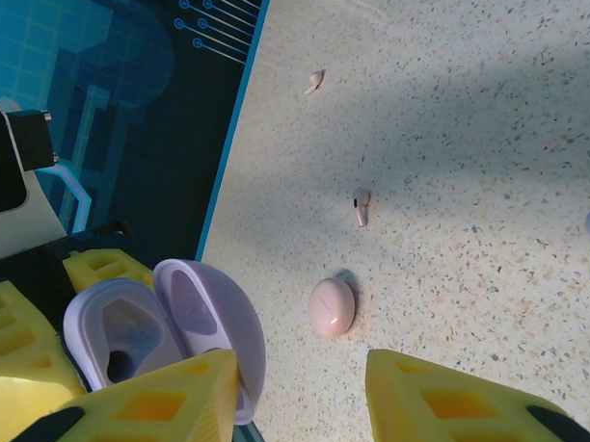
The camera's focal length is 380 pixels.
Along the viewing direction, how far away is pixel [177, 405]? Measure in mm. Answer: 70
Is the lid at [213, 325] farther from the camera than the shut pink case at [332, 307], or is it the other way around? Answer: shut pink case
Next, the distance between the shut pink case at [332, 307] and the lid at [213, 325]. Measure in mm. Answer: 216
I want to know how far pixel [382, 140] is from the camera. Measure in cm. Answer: 32.5
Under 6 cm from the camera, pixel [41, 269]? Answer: No
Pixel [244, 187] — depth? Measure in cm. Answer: 58.3
